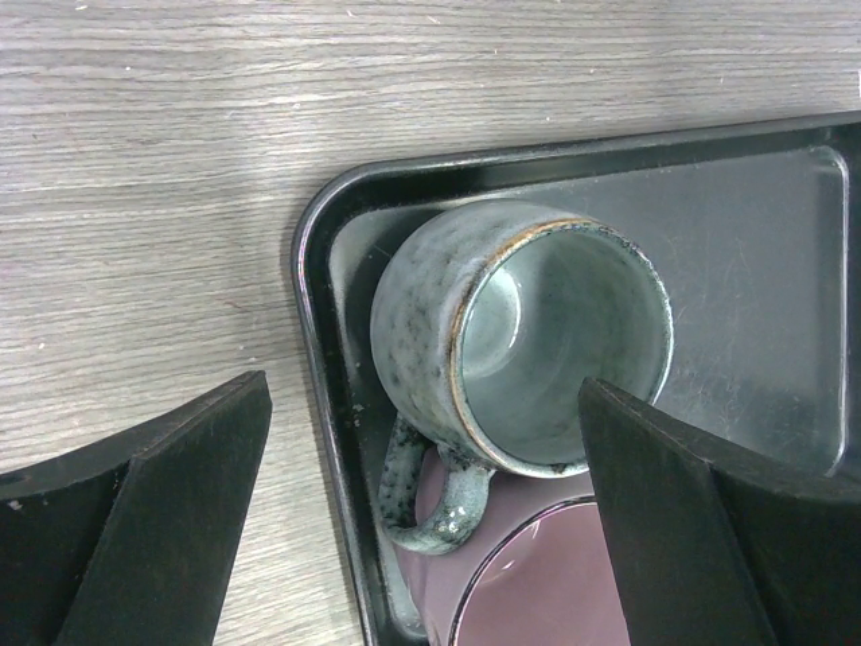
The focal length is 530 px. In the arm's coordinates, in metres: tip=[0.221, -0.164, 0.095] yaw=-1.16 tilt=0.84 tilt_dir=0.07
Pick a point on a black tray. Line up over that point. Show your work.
Black tray: at (740, 211)
Where the gripper would land: (414, 380)
Offset right in the image ≈ 0.211 m
Offset up in the image ≈ 0.066 m
Image right, in the arm's axes = (cos(yaw), sin(yaw)) = (cos(-1.16), sin(-1.16)) = (0.399, -0.917)
Image up, in the arm's axes = (-sin(yaw), cos(yaw)) = (0.917, 0.399)
Move = offset right * image right + offset up * image up = 0.211 * (0.399, -0.917) + 0.066 * (0.917, 0.399) = (0.145, -0.167) m
New position = tip + move = (0.221, -0.164) + (0.145, -0.167) = (0.366, -0.331) m
Length of the move = sqrt(0.145^2 + (-0.167)^2) = 0.221 m
Lined up before moving (within 0.02 m)? 0.221 >= 0.02, so no
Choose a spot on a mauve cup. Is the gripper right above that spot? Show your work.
Mauve cup: at (530, 579)
Where the gripper would land: (414, 380)
Offset right in the image ≈ 0.073 m
Offset up in the image ≈ -0.107 m
Image right, in the arm's axes = (cos(yaw), sin(yaw)) = (cos(-1.16), sin(-1.16)) = (0.399, -0.917)
Image up, in the arm's axes = (-sin(yaw), cos(yaw)) = (0.917, 0.399)
Move = offset right * image right + offset up * image up = 0.073 * (0.399, -0.917) + (-0.107) * (0.917, 0.399) = (-0.069, -0.110) m
New position = tip + move = (0.221, -0.164) + (-0.069, -0.110) = (0.152, -0.274) m
Length of the move = sqrt((-0.069)^2 + (-0.110)^2) = 0.130 m
Lined up (within 0.02 m)? 0.130 >= 0.02, so no
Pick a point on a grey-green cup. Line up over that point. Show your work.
Grey-green cup: at (509, 302)
Where the gripper would land: (414, 380)
Offset right in the image ≈ 0.065 m
Offset up in the image ≈ 0.019 m
Image right, in the arm's axes = (cos(yaw), sin(yaw)) = (cos(-1.16), sin(-1.16)) = (0.399, -0.917)
Image up, in the arm's axes = (-sin(yaw), cos(yaw)) = (0.917, 0.399)
Move = offset right * image right + offset up * image up = 0.065 * (0.399, -0.917) + 0.019 * (0.917, 0.399) = (0.043, -0.052) m
New position = tip + move = (0.221, -0.164) + (0.043, -0.052) = (0.264, -0.216) m
Length of the move = sqrt(0.043^2 + (-0.052)^2) = 0.067 m
Lined up before moving (within 0.02 m)? 0.067 >= 0.02, so no
